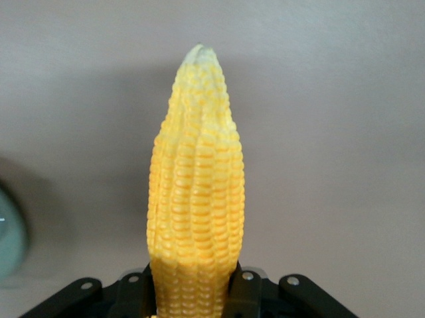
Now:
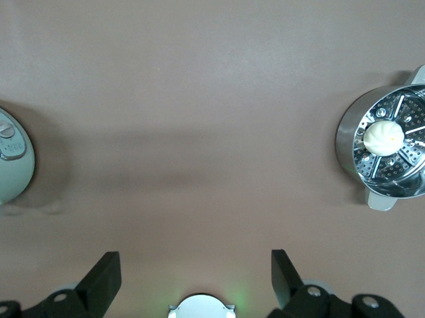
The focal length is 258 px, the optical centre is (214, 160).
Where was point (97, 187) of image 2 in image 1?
[114, 258]
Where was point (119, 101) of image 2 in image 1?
[133, 145]
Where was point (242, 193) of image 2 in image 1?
[327, 270]
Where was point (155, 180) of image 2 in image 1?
hidden
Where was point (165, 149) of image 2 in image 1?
hidden
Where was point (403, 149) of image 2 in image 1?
out of view
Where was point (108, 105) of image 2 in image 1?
[117, 151]
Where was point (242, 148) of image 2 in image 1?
[335, 211]
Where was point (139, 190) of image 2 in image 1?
hidden
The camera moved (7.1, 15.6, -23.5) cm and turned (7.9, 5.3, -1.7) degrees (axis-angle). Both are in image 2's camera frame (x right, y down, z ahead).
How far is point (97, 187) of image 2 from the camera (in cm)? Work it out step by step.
Same point in image 1: (114, 258)
Lens distortion: small
Corrected for the turn = (114, 258) rotated by (-7.9, -5.3, 1.7) degrees = (74, 303)
Parallax in y = 303 − 187 = 116 px
Pixels from centre = 303 − 160 = 143 px
Depth = (focal length × move down − pixels from centre × move ahead) ÷ parallax = (258 × 15.6 − 143 × (-23.5)) ÷ 116 = (4024.8 − (-3360.5)) ÷ 116 = 7385.3 ÷ 116 = 63.7 cm
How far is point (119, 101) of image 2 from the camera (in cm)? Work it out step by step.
Same point in image 1: (133, 145)
Lens distortion: small
Corrected for the turn = (133, 145) rotated by (-7.9, -5.3, 1.7) degrees = (106, 178)
Parallax in y = 178 − 101 = 77 px
Pixels from centre = 178 − 160 = 18 px
Depth = (focal length × move down − pixels from centre × move ahead) ÷ parallax = (258 × 15.6 − 18 × (-23.5)) ÷ 77 = (4024.8 − (-423)) ÷ 77 = 4447.8 ÷ 77 = 57.8 cm
